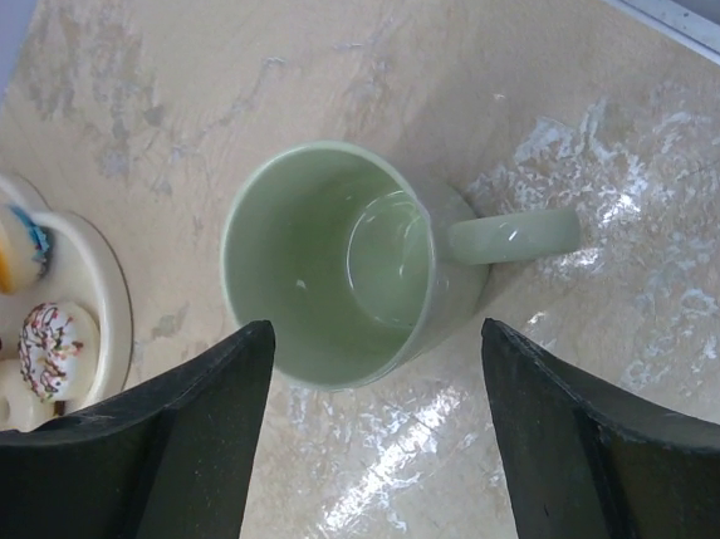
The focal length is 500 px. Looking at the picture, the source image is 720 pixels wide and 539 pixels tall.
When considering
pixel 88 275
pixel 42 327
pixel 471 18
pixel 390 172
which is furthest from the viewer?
pixel 88 275

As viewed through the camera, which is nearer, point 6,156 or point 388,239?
point 388,239

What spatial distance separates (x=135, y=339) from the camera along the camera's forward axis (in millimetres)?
350

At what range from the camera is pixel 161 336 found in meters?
0.338

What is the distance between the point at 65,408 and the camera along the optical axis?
383 mm

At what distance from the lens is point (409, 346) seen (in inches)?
6.25

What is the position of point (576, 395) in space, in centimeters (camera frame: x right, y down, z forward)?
(3.9, 2.3, 8.7)

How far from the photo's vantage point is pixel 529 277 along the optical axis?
0.220m

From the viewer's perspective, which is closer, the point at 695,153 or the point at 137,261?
the point at 695,153

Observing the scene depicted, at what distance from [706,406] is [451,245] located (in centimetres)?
12.9

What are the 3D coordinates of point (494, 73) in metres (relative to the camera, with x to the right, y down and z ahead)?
(0.062, -0.090, 0.224)

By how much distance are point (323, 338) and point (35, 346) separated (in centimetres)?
25.6

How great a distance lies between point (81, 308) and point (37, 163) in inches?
5.19

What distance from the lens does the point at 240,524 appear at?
0.390 feet

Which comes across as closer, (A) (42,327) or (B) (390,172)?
(B) (390,172)

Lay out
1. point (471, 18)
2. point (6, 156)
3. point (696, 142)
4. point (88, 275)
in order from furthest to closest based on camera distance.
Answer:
point (6, 156)
point (88, 275)
point (471, 18)
point (696, 142)

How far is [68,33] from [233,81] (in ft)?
0.557

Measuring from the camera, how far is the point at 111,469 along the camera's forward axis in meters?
0.062

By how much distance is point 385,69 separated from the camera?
250 mm

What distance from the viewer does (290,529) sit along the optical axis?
292mm

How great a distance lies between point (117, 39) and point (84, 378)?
23.4 cm

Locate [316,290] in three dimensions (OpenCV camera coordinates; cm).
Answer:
(-2.0, 1.0, 23.3)
